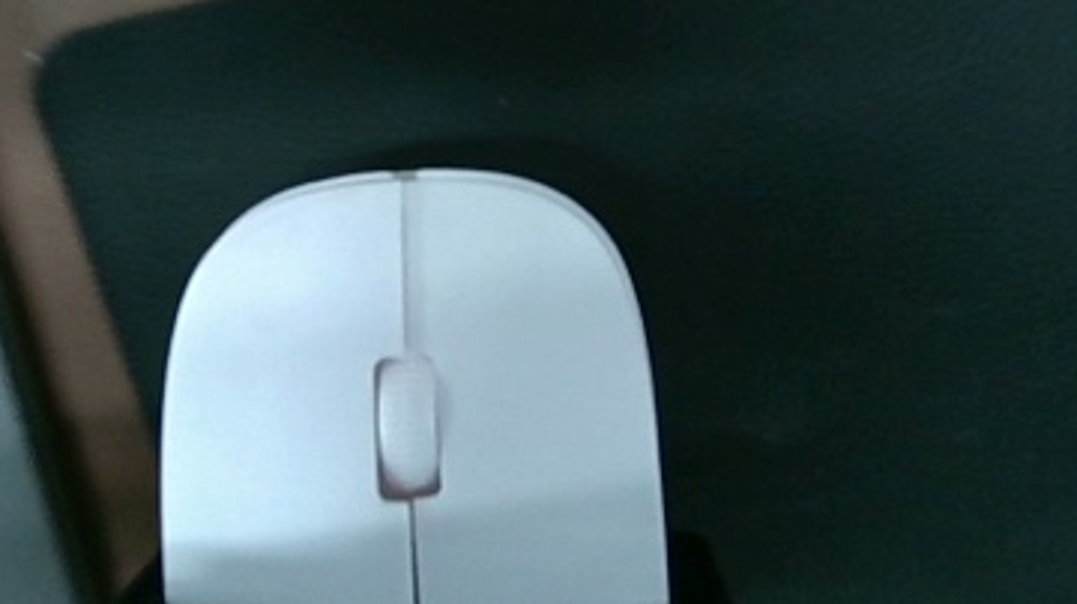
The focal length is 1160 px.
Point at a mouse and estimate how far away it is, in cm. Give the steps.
Position in the image: (417, 509)
Edge pixels: (163, 516), (662, 508)
Span in pixels = sqrt((662 - 163)**2 + (516 - 508)**2) = 499 px
Real span ~ 5.7 cm
Distance from the camera = focal length * real span / span in pixels = 1160 * 5.7 / 499 = 13.3 cm
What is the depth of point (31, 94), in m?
0.169
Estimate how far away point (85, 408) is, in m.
0.184
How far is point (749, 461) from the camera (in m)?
0.189
